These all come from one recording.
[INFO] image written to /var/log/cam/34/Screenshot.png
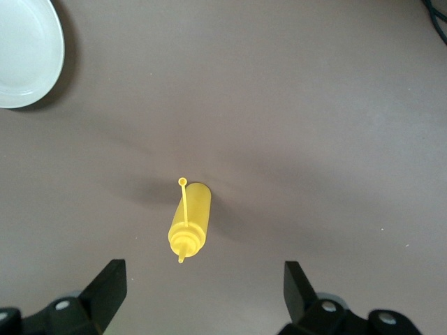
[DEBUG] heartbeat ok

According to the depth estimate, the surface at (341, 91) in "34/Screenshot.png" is 41.6 cm from the camera.
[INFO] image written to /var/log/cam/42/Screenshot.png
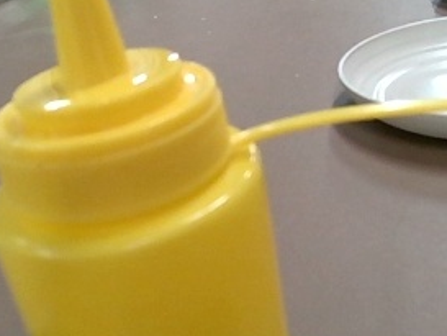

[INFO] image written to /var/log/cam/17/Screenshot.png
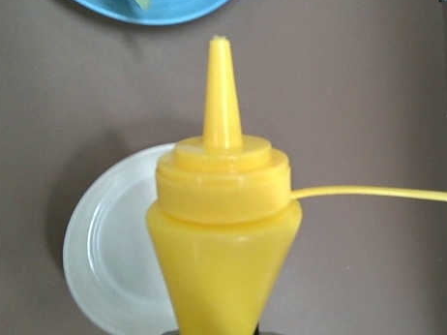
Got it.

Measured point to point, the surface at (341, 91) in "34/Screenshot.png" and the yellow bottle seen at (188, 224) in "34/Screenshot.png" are 30.5 cm apart.
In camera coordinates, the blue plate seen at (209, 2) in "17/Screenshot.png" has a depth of 29.8 cm.
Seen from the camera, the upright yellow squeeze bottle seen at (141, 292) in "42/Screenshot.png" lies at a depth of 9.3 cm.
